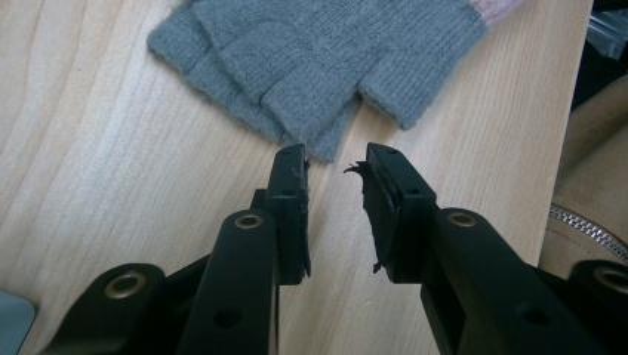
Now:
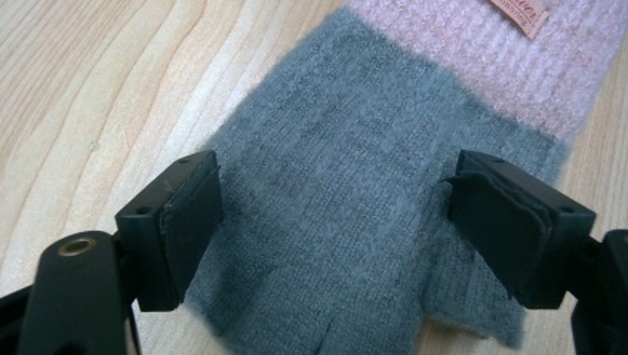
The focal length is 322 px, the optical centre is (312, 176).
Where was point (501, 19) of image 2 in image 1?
out of view
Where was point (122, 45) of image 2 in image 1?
out of view
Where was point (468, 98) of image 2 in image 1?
out of view
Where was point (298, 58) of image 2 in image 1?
out of view
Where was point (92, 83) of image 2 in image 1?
out of view
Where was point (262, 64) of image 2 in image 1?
out of view
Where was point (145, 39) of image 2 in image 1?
out of view
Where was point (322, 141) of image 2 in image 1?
out of view
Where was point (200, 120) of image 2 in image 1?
out of view
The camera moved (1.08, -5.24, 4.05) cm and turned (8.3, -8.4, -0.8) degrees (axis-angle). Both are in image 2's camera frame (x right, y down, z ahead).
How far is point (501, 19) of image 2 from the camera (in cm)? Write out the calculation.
In image 1: out of view, so can't triangulate
Depth by eye: about 13.2 cm
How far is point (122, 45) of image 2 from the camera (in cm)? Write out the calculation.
In image 1: out of view, so can't triangulate
Depth by eye: about 13.8 cm
